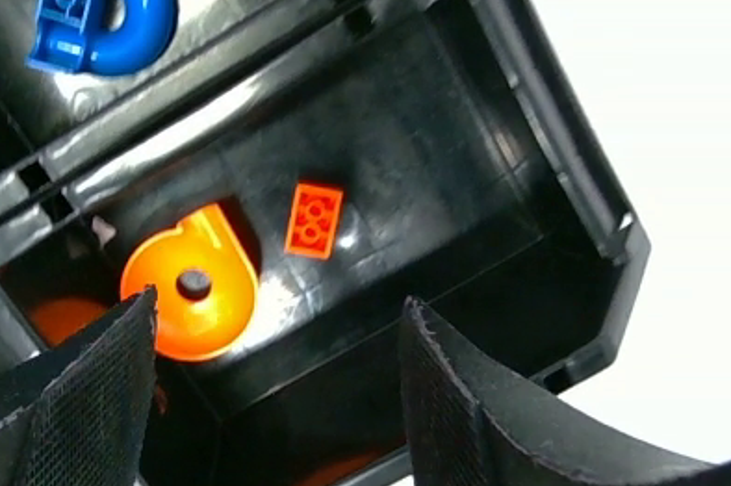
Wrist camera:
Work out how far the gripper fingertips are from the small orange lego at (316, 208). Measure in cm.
10.9
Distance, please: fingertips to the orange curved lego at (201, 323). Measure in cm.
11.1
